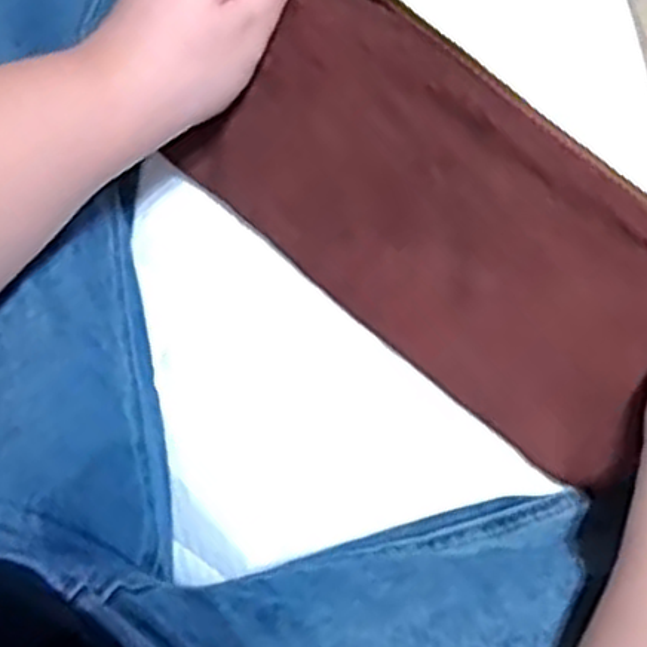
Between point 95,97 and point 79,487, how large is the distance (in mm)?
174

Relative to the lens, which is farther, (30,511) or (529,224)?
(529,224)

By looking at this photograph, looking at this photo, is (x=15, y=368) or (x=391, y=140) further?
(x=391, y=140)

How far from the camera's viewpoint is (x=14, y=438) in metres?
0.444

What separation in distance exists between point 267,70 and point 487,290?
0.158 meters

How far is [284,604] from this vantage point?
0.444 meters

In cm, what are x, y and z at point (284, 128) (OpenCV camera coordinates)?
(-2.0, -10.0, 51.0)

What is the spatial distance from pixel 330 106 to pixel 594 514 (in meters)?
0.242

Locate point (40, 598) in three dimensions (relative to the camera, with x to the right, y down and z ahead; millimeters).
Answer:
(-104, 101, 369)

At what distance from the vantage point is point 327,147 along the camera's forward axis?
1.665 ft

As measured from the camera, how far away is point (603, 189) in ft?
1.611

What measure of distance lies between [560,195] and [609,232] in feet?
0.101

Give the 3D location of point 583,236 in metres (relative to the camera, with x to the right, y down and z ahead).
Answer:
(0.131, -0.044, 0.498)

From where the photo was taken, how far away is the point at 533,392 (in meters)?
0.500

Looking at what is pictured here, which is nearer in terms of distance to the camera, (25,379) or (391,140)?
(25,379)

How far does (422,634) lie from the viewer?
16.92 inches

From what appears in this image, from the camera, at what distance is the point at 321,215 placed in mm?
512

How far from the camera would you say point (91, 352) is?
1.550 ft

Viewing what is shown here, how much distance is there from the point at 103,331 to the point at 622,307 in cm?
25.8

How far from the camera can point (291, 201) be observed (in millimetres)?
515

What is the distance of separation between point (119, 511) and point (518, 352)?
0.211 metres
